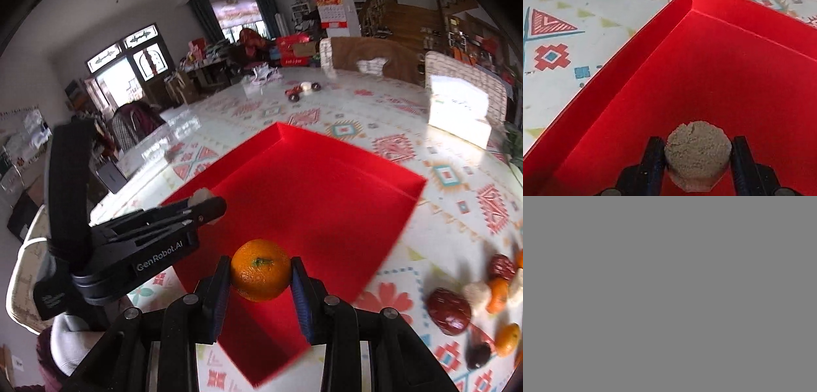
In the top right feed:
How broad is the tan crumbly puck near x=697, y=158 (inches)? Around 1.0in
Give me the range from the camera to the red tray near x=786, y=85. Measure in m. Around 0.217m
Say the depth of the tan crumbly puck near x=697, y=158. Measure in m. Around 0.105m
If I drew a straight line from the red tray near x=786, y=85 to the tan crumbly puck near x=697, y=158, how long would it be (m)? Around 0.137m
